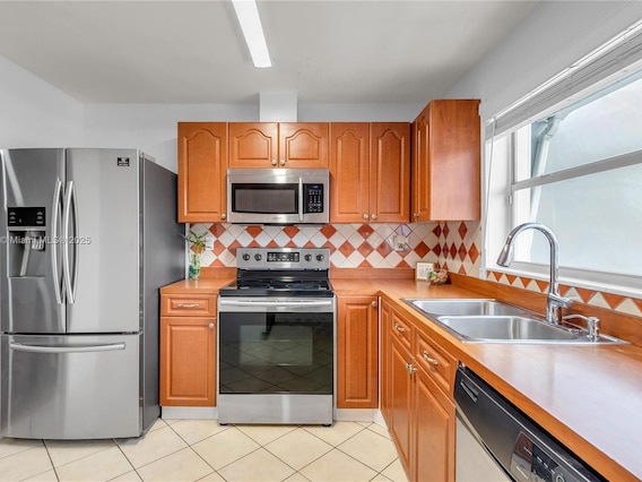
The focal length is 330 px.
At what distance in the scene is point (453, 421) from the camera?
1157 mm

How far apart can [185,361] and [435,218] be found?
191 cm

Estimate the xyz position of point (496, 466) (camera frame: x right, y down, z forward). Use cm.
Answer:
(46, 60, 90)

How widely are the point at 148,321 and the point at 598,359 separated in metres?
2.23

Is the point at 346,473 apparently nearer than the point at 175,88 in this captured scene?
Yes

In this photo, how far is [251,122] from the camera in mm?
2499

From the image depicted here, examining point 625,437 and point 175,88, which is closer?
point 625,437

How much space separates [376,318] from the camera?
88.5 inches

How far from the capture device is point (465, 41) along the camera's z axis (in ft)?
6.34

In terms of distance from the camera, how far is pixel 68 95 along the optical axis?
259cm

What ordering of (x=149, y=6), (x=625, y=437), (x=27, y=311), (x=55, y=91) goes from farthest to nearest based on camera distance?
1. (x=55, y=91)
2. (x=27, y=311)
3. (x=149, y=6)
4. (x=625, y=437)

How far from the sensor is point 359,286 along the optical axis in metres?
2.38

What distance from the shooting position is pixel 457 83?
2460 millimetres

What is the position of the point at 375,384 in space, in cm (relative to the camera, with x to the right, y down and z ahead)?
(36, 97, 224)

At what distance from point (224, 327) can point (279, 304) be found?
401 millimetres

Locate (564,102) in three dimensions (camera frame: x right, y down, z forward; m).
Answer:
(1.07, -0.61, 1.50)

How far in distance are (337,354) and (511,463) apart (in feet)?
4.86

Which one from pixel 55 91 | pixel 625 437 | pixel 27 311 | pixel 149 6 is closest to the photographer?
pixel 625 437

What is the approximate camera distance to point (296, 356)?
2.18 m

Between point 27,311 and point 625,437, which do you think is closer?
point 625,437

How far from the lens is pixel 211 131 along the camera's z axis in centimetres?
248

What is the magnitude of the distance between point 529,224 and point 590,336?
0.44 metres

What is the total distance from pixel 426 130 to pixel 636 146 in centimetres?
110
